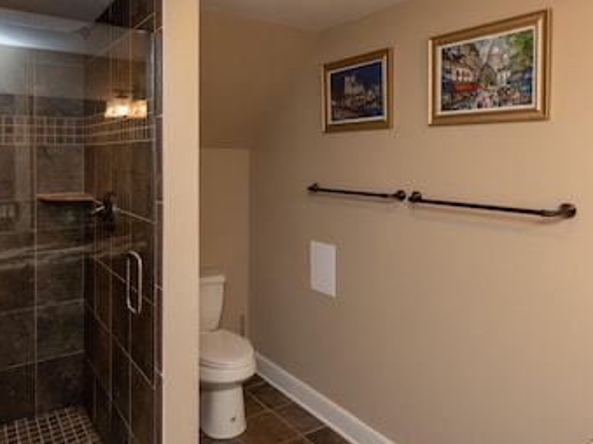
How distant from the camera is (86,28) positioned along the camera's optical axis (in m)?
2.08

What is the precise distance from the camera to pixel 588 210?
5.23 feet

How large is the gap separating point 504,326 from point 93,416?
2.03 m

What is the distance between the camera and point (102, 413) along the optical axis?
2234 mm

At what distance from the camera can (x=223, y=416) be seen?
246cm

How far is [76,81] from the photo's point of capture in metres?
2.21

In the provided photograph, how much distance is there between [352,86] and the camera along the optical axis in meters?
2.33

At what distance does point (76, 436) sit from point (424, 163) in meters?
2.19

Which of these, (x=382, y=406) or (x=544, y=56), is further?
(x=382, y=406)

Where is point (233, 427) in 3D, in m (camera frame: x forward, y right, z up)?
(2.48, -0.35, -1.08)

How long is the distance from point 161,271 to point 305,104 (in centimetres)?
148

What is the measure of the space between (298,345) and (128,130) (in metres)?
1.71

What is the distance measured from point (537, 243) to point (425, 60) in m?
0.88

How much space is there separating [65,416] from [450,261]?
2.15 metres

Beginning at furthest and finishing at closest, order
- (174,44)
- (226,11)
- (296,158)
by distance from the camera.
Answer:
(296,158)
(226,11)
(174,44)

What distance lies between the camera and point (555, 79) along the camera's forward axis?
5.30ft

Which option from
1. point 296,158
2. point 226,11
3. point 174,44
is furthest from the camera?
point 296,158

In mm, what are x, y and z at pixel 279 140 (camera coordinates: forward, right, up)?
(2867, -124, 529)

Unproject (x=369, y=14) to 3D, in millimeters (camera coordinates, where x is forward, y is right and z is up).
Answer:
(2207, 354, 1031)

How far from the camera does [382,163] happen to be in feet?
7.35

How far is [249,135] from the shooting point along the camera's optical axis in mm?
3004

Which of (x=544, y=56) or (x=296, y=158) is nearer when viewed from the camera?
(x=544, y=56)

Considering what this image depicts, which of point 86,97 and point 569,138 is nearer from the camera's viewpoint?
point 569,138
